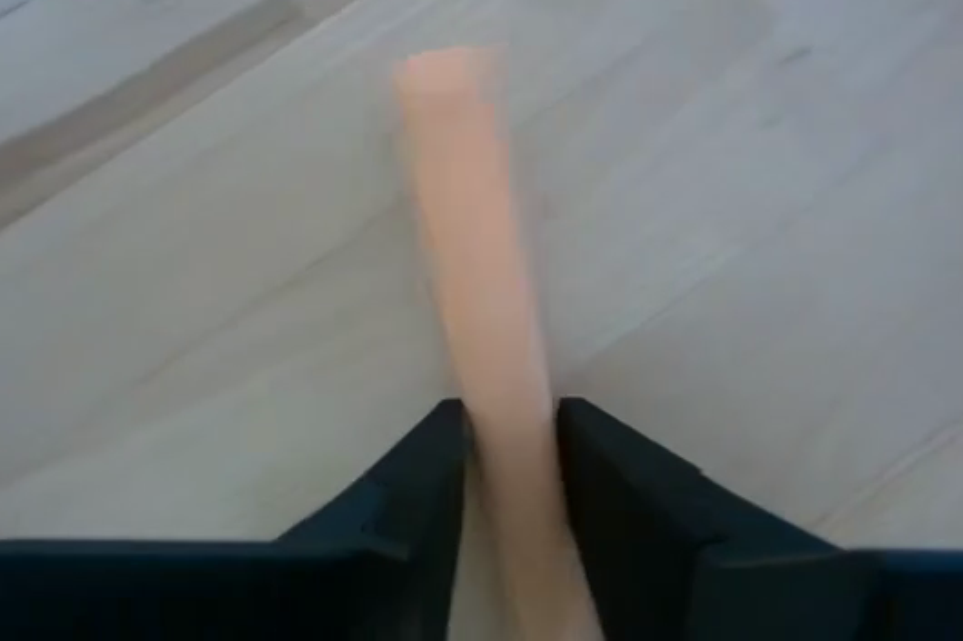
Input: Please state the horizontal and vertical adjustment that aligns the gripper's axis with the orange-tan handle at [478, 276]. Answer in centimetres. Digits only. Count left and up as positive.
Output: 0.6, 2.5
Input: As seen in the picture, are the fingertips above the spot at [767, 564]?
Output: yes
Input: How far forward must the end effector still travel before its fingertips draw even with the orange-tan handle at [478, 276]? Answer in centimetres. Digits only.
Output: 1.1
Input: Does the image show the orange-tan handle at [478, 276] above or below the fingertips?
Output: above
